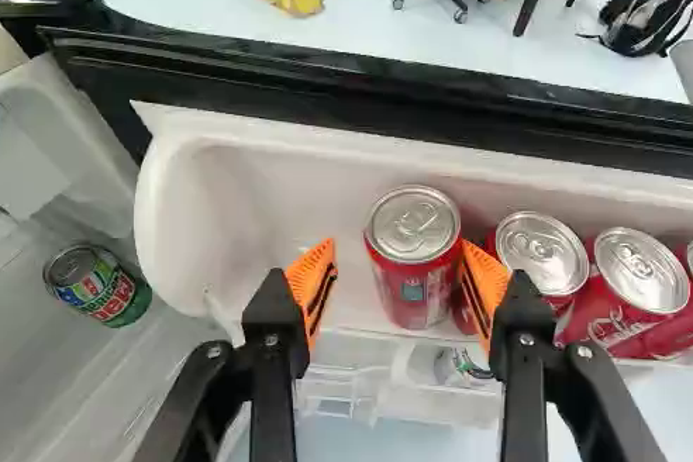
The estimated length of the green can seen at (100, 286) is 11.9 centimetres.
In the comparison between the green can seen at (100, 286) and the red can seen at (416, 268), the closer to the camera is the red can.
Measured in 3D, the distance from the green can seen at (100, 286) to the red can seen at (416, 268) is 38.8 centimetres.
